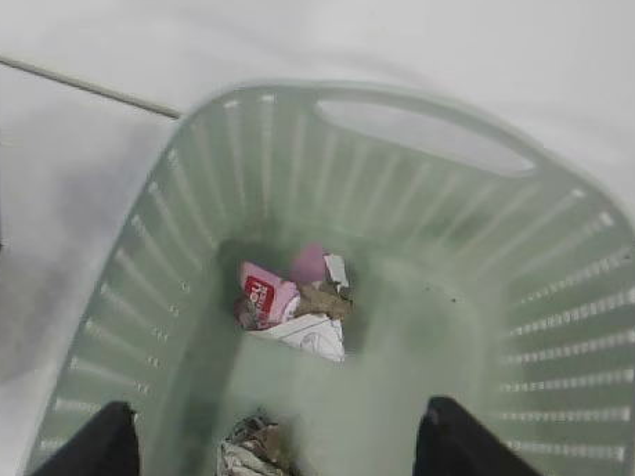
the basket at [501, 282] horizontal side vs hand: Right.
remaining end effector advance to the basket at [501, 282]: 14 cm.
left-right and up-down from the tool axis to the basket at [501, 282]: 9 cm right and 4 cm down.
